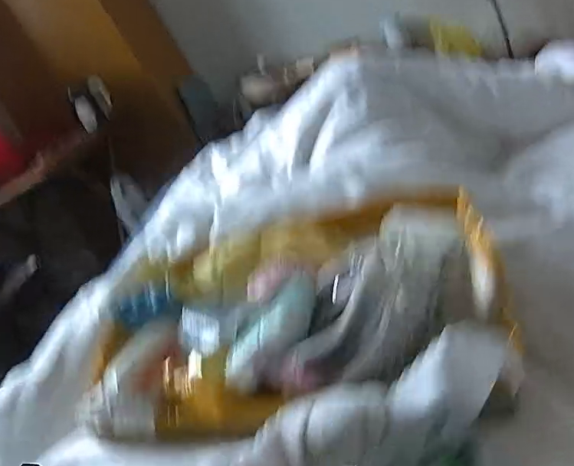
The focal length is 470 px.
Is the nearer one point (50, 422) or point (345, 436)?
point (345, 436)

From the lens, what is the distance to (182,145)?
7.768 feet

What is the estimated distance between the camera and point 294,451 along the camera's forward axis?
0.655 ft

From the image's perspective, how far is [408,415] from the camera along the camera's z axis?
7.69 inches

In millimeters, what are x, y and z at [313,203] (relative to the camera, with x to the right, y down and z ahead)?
(24, -28, 436)

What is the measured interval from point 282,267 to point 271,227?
0.071 m

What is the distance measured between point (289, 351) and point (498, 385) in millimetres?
115

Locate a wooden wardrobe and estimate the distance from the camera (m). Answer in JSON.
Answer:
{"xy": [81, 24], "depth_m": 2.060}

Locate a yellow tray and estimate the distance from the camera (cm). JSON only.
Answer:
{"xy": [490, 270], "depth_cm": 29.2}

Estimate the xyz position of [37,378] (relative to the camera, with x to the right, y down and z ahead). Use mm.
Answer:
(-233, 131, 383)

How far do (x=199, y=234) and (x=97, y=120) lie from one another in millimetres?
1852

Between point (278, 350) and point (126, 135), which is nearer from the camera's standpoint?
point (278, 350)

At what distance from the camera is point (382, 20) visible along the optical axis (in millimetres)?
2378

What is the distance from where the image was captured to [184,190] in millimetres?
1028

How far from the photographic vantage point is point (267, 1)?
2.438 meters

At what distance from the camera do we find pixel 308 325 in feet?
0.843

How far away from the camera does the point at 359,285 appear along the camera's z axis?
0.257 m

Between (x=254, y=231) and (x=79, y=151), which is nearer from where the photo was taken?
(x=254, y=231)

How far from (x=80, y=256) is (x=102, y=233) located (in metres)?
0.173
